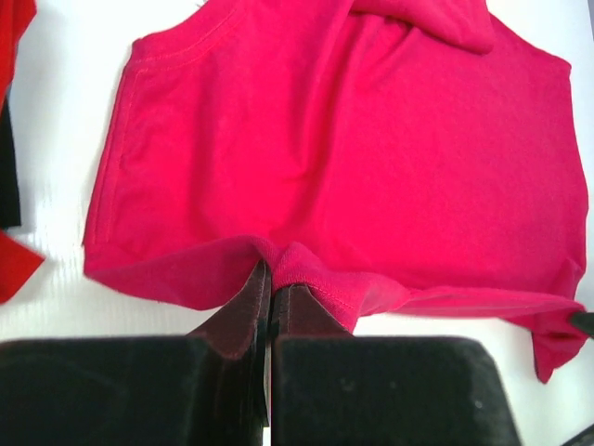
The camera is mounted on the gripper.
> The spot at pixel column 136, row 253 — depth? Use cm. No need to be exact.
Roughly 24 centimetres from the viewpoint.
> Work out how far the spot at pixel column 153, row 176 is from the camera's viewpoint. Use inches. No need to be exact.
10 inches or so.
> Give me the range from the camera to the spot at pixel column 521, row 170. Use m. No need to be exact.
0.46 metres or so.
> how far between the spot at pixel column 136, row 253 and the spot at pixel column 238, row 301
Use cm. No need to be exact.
My estimate is 17 centimetres.
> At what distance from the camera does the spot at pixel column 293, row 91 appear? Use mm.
Its depth is about 307 millimetres.
